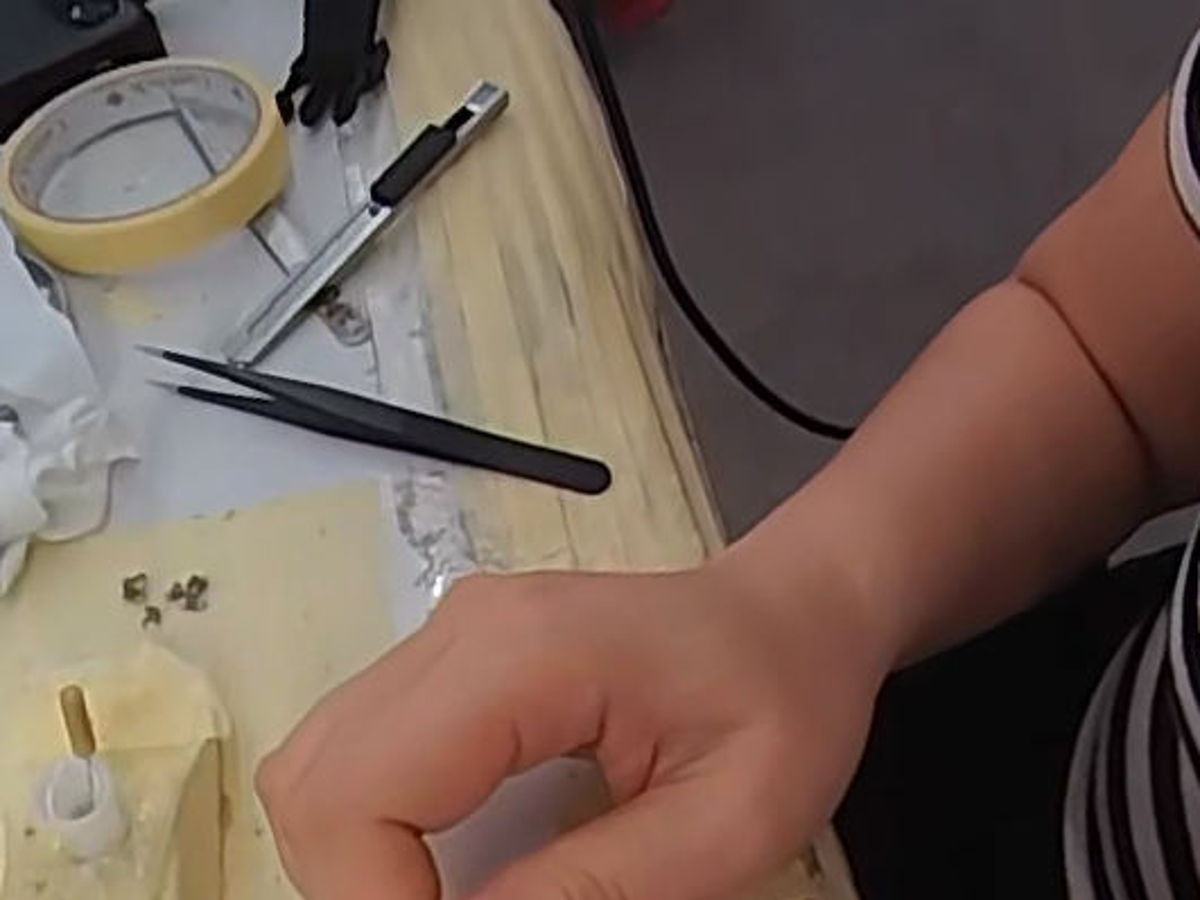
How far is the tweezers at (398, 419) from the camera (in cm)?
34.1
